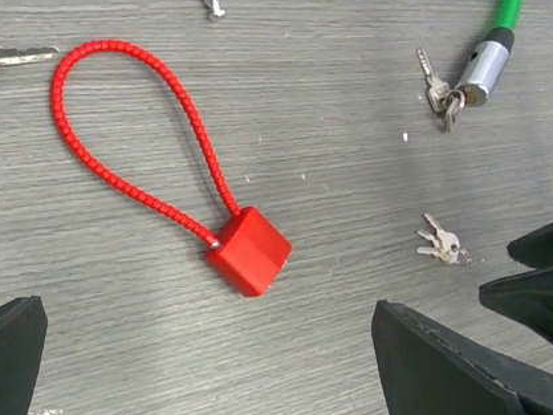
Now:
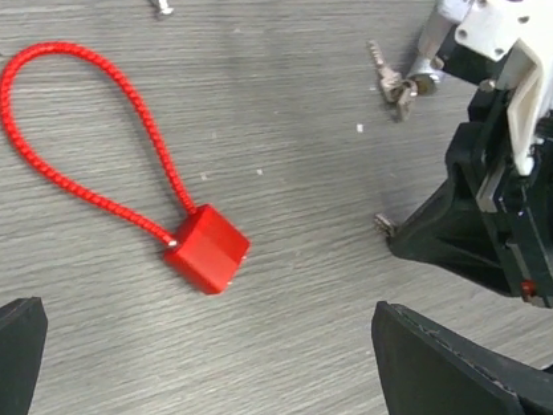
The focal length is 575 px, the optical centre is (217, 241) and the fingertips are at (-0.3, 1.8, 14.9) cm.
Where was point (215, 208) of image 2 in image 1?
[258, 211]
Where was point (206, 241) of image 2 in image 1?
[248, 244]
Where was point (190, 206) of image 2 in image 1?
[233, 207]
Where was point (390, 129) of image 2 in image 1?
[436, 139]
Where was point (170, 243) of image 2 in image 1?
[212, 243]
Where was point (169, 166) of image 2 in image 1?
[214, 167]
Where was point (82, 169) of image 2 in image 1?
[130, 166]
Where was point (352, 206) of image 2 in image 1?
[394, 215]
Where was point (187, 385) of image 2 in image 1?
[222, 386]
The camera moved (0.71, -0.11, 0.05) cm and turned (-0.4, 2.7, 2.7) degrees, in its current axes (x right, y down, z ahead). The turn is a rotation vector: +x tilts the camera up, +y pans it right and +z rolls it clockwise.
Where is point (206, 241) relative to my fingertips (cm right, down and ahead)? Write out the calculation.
Same point in image 1: (248, 244)
Lens distortion: small
Without the rotation = (248, 244) rotated by (0.4, -2.7, -2.7) degrees = (221, 239)
Shift in x = 221 - 206 = 15 px
Pixels from centre = 221 - 217 = 4 px
Depth = (focal length * move right - pixels from centre * move ahead) / shift = (575 * 0.71 - 4 * 0.05) / 15 = (408.25 - 0.2) / 15 = 408.05 / 15 = 27.2 cm
Right of the camera = (x - centre x) * depth / focal length = (206 - 217) * 27.2 / 575 = -0.5 cm
Down from the camera = (y - centre y) * depth / focal length = (241 - 241) * 27.2 / 575 = 0.0 cm
From the fingertips = (right, down, depth) - fingertips = (-0.5, 0.0, 27.2) - (-0.3, 1.8, 14.9) = (-0.2, -1.8, 12.3) cm
Between the fingers? no
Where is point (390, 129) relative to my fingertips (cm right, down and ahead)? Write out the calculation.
Same point in image 1: (436, 139)
Lens distortion: small
Without the rotation = (436, 139) rotated by (0.4, -2.7, -2.7) degrees = (401, 127)
Shift in x = 401 - 390 = 11 px
Pixels from centre = 401 - 217 = 184 px
Depth = (focal length * move right - pixels from centre * move ahead) / shift = (575 * 0.71 - 184 * 0.05) / 11 = (408.25 - 9.2) / 11 = 399.05 / 11 = 36.3 cm
Right of the camera = (x - centre x) * depth / focal length = (390 - 217) * 36.3 / 575 = 10.9 cm
Down from the camera = (y - centre y) * depth / focal length = (129 - 241) * 36.3 / 575 = -7.1 cm
From the fingertips = (right, down, depth) - fingertips = (10.9, -7.1, 36.3) - (-0.3, 1.8, 14.9) = (11.2, -8.9, 21.4) cm
Between the fingers? no
